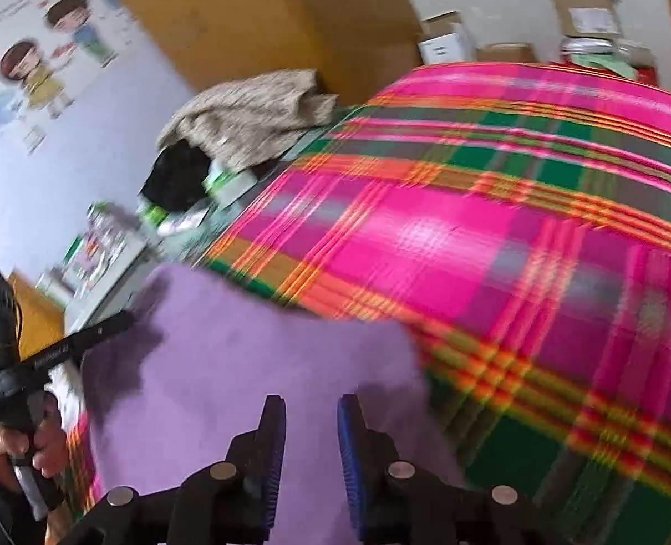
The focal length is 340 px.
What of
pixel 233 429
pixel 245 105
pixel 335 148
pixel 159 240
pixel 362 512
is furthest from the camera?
pixel 159 240

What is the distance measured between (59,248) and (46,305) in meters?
0.271

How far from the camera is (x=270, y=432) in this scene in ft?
0.303

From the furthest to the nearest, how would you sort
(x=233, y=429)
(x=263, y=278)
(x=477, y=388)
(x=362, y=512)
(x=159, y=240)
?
(x=159, y=240)
(x=263, y=278)
(x=233, y=429)
(x=477, y=388)
(x=362, y=512)

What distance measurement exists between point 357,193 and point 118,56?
1467mm

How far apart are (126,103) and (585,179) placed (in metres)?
1.552

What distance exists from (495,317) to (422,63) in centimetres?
124.6

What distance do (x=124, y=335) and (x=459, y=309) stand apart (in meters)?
0.303

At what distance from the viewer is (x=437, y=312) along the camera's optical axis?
7.25 inches

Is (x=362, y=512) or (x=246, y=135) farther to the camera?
(x=246, y=135)

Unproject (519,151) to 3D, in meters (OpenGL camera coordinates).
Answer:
(0.153, 0.104, -0.240)

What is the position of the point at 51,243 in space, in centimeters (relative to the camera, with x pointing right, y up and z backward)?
(-115.5, 16.7, -104.2)

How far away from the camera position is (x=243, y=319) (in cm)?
22.0

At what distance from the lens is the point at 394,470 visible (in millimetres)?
74

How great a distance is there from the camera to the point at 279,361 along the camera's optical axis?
18.4 centimetres

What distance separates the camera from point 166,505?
6.1cm

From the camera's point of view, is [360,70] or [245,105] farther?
[360,70]

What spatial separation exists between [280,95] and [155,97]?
89.4 cm

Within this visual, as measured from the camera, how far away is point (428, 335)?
0.583ft

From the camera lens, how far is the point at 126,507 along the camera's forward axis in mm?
53

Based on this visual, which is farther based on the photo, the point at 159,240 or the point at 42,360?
the point at 159,240

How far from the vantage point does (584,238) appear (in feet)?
0.547

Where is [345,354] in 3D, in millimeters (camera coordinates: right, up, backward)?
(5, -40, -165)
